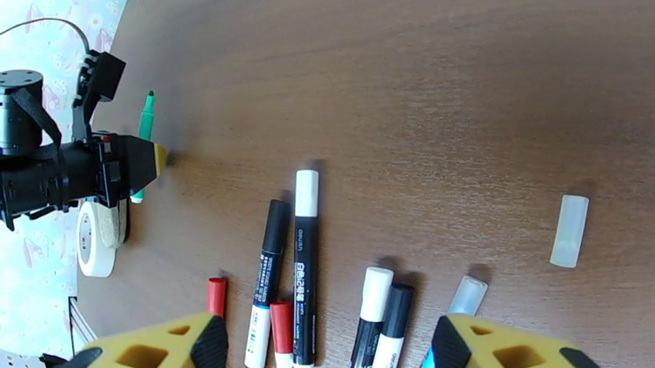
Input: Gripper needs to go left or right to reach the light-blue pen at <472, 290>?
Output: right
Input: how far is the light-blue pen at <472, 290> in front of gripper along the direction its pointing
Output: about 0.062 m
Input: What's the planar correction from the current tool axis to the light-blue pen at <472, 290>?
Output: 0.069 m to the right; 0.064 m down
